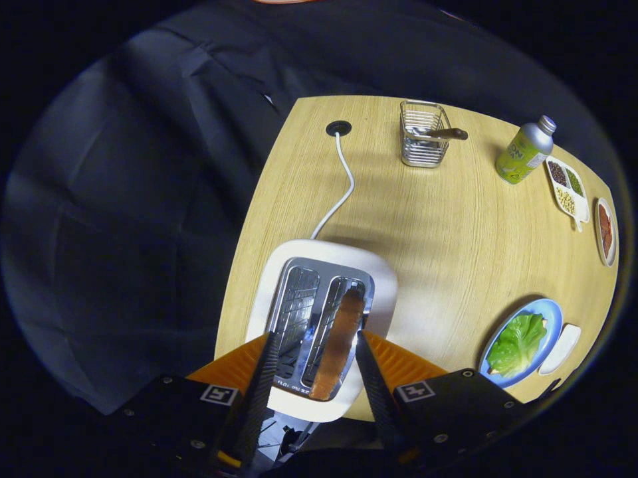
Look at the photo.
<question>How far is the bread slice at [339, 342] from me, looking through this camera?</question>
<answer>It's about 13 cm away.</answer>
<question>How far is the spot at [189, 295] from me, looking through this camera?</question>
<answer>It's about 60 cm away.</answer>
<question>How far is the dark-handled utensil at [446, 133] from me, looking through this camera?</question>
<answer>It's about 21 cm away.</answer>
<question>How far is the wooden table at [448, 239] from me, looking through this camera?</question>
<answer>It's about 31 cm away.</answer>
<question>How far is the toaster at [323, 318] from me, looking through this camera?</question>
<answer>It's about 18 cm away.</answer>
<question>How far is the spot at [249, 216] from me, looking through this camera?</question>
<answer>It's about 44 cm away.</answer>
